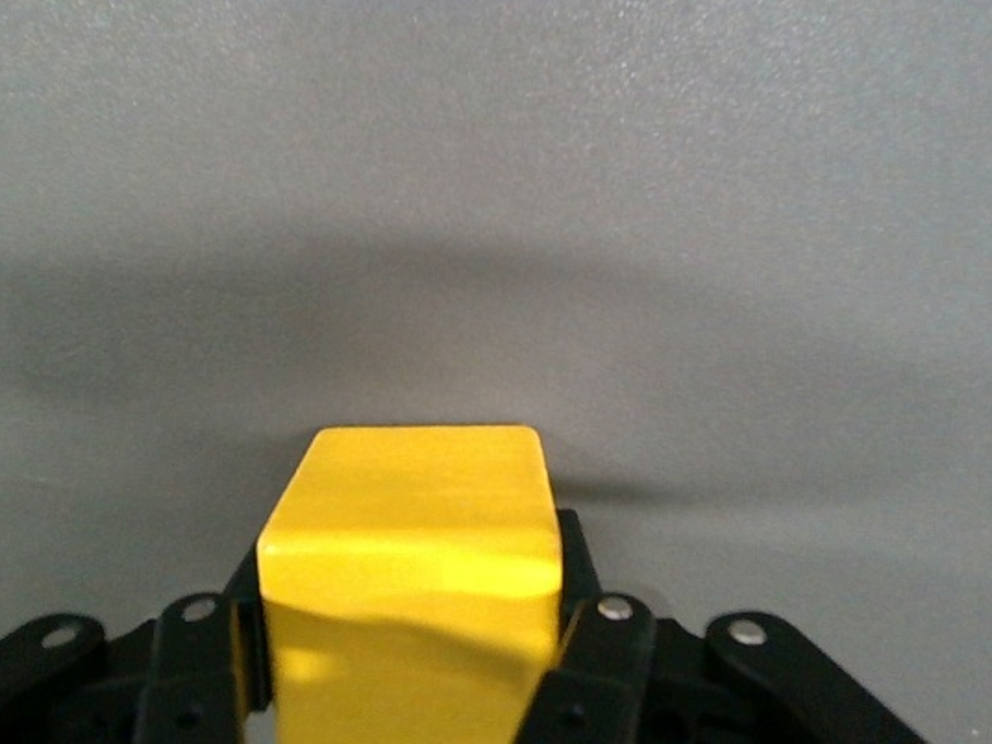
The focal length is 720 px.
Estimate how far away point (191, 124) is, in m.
0.15
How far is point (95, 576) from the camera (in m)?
0.17
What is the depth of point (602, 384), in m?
0.16
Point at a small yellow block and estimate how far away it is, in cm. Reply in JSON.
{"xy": [411, 554], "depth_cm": 11.6}
